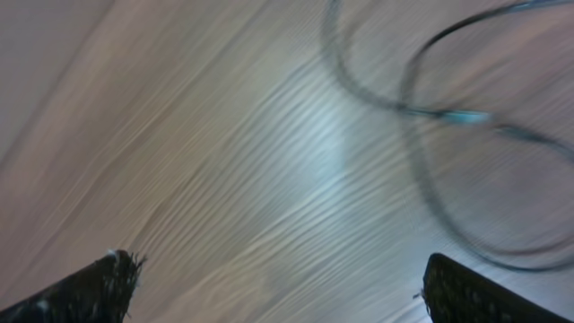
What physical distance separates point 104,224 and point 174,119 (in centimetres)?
20.9

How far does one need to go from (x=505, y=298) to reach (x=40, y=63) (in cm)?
59.8

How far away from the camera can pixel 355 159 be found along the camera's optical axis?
0.324m

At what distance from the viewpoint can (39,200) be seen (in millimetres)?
483

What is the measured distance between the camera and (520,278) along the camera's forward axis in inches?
11.31

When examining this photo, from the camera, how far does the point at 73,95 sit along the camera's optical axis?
437mm

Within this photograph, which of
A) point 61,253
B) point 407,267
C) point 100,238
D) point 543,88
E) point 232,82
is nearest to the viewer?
point 543,88

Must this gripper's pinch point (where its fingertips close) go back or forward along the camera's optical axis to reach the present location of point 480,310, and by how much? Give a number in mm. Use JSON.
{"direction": "back", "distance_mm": 26}

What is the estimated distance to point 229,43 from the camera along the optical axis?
355 millimetres

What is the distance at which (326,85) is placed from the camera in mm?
325

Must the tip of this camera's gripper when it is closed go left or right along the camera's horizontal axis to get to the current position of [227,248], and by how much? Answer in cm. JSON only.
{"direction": "left", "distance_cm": 7.5}

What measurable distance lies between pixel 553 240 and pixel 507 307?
304 mm

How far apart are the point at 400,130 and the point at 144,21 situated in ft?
1.165

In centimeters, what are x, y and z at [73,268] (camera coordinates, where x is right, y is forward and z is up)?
(-34.9, 47.6, -17.9)

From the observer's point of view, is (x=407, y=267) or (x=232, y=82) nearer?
(x=407, y=267)

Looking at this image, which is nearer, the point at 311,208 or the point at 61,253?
the point at 311,208

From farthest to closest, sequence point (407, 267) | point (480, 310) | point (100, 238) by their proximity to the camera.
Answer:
point (100, 238), point (407, 267), point (480, 310)

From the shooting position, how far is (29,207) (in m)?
0.492

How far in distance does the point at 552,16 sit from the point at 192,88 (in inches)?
14.93

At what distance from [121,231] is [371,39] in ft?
1.414

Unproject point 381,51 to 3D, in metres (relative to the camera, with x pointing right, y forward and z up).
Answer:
(0.102, 0.305, 0.114)

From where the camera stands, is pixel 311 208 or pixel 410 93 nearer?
pixel 410 93

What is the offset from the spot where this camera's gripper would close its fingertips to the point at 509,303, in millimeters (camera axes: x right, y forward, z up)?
(49, -33, 4)

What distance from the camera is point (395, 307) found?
0.327 meters

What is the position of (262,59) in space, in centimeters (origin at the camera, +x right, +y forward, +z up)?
(-2.6, 34.4, 11.9)

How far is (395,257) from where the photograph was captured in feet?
1.055

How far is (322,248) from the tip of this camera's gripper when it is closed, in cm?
26.4
